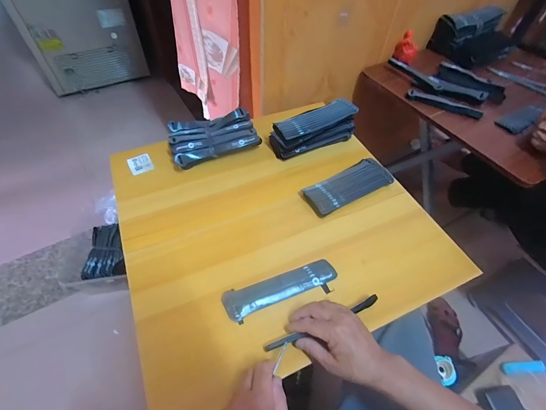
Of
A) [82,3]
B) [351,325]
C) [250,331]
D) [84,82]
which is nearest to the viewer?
[351,325]

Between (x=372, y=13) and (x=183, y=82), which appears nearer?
(x=372, y=13)

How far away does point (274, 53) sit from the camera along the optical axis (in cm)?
73.5

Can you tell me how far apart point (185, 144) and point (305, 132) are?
0.277 metres

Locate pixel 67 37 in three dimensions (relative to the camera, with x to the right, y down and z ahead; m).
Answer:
(-1.034, -0.841, 1.448)

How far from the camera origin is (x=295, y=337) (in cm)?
43.7

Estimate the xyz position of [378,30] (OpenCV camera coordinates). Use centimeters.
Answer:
(31.5, -52.1, 85.9)

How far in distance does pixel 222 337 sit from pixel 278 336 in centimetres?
8.8

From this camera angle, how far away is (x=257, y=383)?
1.172 ft

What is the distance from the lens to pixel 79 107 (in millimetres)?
1706

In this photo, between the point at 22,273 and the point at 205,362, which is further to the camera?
the point at 22,273

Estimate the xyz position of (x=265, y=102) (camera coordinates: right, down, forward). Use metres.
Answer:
(-0.022, -0.292, 0.822)

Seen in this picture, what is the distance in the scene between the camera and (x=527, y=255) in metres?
0.803

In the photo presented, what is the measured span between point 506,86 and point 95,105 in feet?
6.572

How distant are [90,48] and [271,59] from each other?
1.326m

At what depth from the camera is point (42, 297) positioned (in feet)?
3.208

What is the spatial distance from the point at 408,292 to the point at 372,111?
3.503 feet

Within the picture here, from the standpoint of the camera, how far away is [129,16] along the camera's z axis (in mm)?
1499

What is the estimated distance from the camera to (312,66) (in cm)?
83.0

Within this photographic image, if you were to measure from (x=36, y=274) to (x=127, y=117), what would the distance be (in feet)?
3.776

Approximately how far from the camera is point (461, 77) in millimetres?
863

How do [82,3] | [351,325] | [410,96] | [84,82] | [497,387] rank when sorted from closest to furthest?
[351,325] → [497,387] → [410,96] → [82,3] → [84,82]

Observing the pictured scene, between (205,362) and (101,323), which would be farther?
(101,323)
